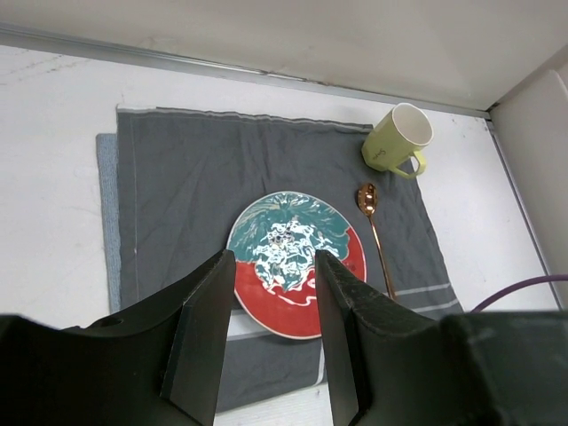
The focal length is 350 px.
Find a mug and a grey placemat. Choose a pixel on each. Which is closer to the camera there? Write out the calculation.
Mug: pixel (403, 133), depth ≈ 59.1 cm
Grey placemat: pixel (193, 168), depth ≈ 51.1 cm
Depths: 51.1 < 59.1
Answer: grey placemat
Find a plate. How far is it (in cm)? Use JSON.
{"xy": [277, 235], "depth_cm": 51.8}
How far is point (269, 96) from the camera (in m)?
0.62
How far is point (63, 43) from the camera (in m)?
0.51
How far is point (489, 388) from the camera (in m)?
0.03
